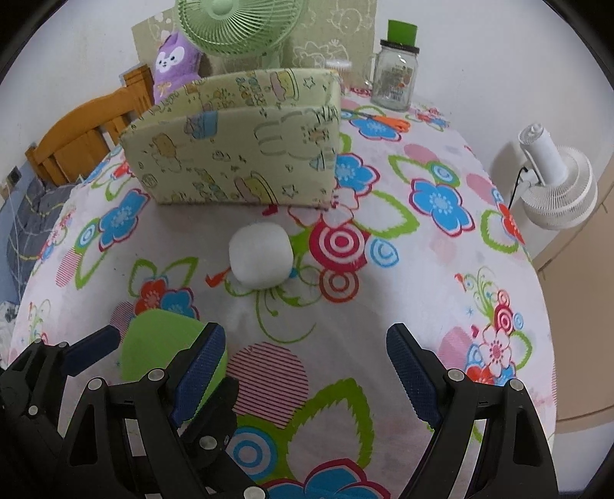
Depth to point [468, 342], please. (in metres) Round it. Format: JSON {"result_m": 0.14}
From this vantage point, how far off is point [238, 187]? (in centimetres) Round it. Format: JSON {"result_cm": 19}
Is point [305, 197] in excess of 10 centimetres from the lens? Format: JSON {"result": true}
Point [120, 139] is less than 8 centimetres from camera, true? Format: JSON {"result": false}
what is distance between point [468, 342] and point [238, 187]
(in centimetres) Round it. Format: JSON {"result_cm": 23}
